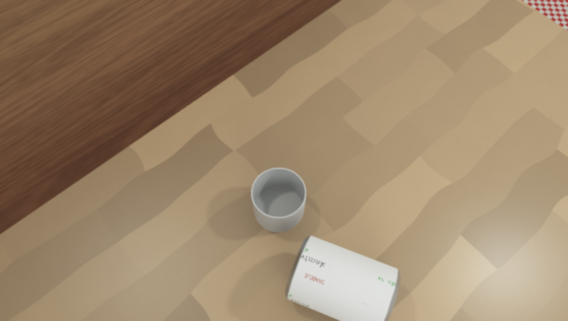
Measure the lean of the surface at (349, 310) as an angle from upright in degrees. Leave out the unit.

37

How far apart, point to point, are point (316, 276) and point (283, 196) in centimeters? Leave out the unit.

14.3

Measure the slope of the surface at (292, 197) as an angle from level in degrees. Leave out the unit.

0

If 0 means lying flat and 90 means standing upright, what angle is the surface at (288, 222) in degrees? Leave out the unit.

89

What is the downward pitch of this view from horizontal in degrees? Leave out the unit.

62

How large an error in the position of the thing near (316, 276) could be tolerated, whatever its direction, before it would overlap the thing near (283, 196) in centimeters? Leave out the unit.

2.9

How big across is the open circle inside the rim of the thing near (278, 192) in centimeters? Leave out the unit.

6.2

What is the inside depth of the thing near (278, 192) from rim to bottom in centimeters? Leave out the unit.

4.9

